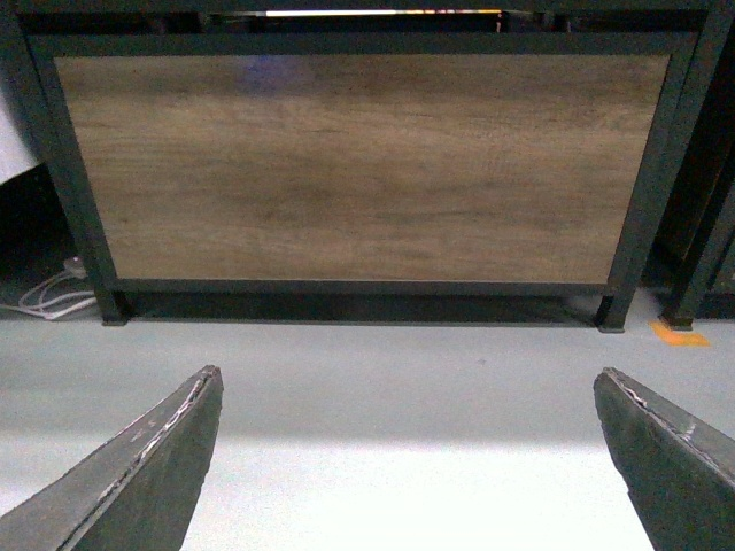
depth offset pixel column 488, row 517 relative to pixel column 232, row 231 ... -22.2 centimetres
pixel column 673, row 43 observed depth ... 66.5 centimetres
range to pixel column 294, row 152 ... 75.4 centimetres
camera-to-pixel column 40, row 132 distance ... 75.3 centimetres
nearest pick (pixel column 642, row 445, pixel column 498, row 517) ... pixel column 642, row 445
